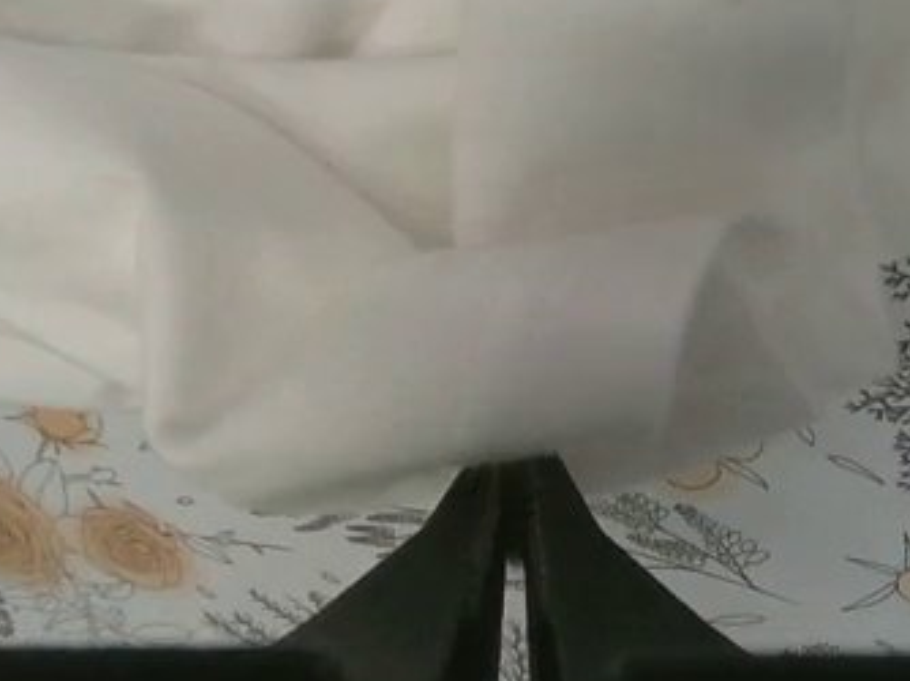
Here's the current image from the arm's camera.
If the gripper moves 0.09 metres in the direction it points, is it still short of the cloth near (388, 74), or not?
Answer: Nope
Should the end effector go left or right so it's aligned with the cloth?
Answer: Left
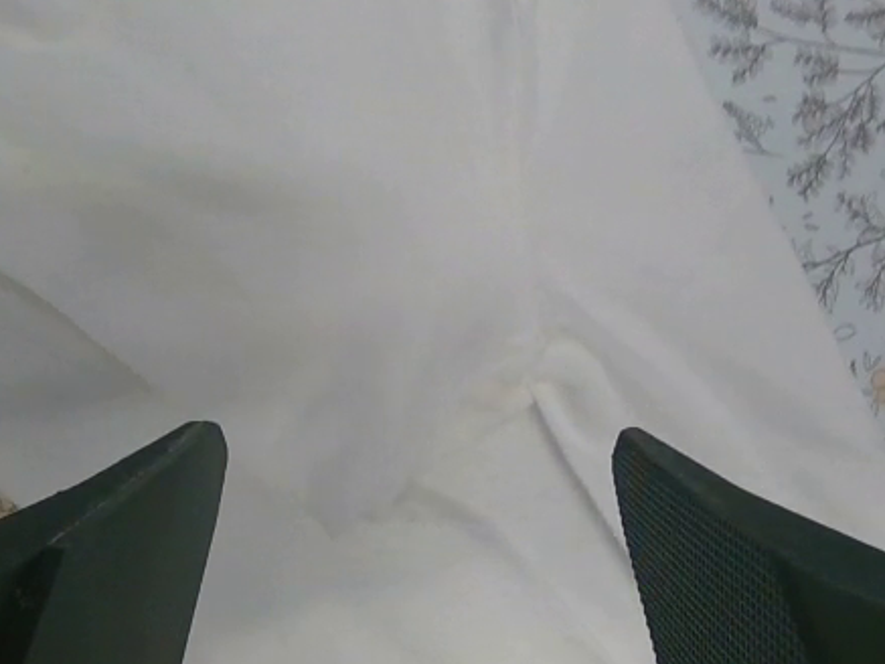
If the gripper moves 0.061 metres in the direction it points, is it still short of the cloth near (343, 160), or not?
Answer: Yep
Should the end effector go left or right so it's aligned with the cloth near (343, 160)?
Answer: Left
